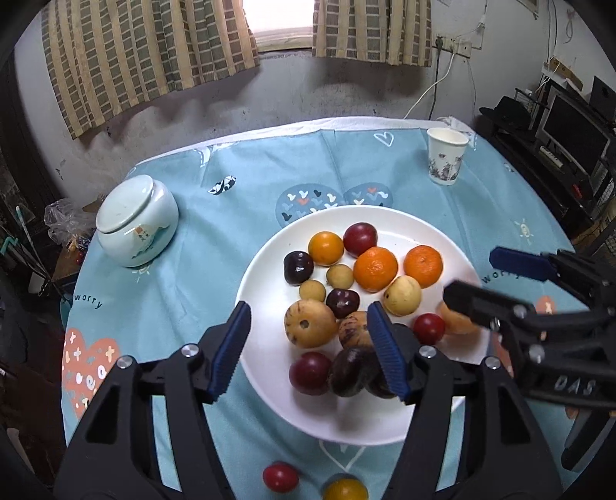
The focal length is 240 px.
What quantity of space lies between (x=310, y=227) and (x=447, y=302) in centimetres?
18.2

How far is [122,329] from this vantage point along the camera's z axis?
0.21 meters

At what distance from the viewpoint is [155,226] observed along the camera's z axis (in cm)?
25.5

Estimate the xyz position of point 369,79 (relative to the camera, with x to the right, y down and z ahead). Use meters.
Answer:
(0.248, -0.667, 0.767)

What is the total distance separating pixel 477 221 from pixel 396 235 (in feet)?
0.49

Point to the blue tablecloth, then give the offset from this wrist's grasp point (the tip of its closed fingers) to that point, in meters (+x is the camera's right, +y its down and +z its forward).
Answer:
(192,269), offset (-0.143, -0.003, 0.137)

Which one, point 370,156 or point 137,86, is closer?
point 370,156

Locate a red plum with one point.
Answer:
(280,477)

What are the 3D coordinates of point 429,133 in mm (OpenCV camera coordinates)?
(190, -173, 306)

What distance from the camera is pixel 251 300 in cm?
22.0

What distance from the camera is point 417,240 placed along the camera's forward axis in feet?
0.86

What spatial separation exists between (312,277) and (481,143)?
51.4 centimetres

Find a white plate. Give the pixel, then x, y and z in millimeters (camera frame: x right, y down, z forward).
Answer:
[269, 269], at (-40, 27, 244)

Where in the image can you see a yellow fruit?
(345, 489)

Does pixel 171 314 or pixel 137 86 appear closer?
pixel 171 314

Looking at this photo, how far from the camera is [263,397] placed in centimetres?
15.6

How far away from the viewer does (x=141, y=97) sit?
594 mm

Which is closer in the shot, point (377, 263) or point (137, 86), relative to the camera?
point (377, 263)

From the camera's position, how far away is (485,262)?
0.817ft

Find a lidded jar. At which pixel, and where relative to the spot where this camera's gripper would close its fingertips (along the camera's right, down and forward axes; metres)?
(137, 221), offset (-0.210, -0.063, 0.105)

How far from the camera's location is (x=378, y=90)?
80.8 cm

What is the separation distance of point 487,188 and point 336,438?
0.43 m
